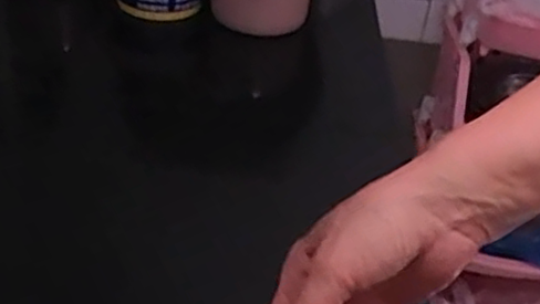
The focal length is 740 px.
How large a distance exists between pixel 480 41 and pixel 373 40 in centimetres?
22.9

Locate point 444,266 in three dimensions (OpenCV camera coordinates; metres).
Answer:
(0.090, 0.059, 0.391)

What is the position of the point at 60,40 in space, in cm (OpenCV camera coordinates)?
(-30.4, -16.2, 104.7)

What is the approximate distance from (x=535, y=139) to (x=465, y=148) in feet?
0.109

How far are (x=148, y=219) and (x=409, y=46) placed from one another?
592mm

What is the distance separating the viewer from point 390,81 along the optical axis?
1.433 m

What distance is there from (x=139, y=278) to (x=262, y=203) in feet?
0.908

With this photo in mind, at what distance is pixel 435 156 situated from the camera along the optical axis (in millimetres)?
384

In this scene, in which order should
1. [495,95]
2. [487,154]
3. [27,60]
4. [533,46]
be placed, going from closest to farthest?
[487,154] < [27,60] < [533,46] < [495,95]

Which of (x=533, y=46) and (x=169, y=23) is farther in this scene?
(x=533, y=46)

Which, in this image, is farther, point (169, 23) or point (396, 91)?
point (396, 91)

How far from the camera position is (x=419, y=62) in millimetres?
1447

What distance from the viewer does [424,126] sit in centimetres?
149.8

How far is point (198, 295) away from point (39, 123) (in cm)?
60.0

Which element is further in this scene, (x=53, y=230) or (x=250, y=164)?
(x=250, y=164)

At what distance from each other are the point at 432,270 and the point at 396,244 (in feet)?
0.096

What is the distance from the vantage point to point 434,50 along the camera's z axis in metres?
1.447

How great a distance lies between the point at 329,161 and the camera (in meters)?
1.465

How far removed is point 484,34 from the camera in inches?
44.93

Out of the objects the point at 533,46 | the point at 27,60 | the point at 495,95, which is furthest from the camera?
the point at 495,95

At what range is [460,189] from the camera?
378 mm

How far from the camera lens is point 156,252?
1382 mm

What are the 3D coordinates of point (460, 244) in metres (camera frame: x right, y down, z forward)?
(0.098, 0.047, 0.387)
